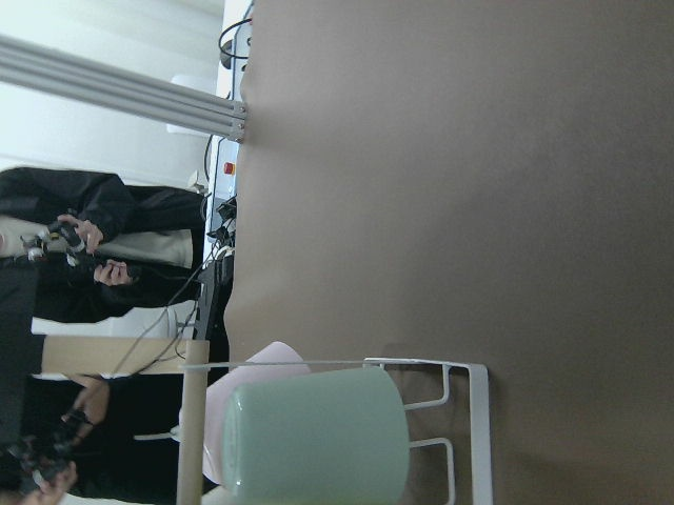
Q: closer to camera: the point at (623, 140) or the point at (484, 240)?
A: the point at (623, 140)
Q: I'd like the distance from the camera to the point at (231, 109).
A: 31.3 inches
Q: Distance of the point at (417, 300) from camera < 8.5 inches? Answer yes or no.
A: no
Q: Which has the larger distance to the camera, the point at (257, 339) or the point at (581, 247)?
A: the point at (257, 339)
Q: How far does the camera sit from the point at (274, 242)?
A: 26.7 inches
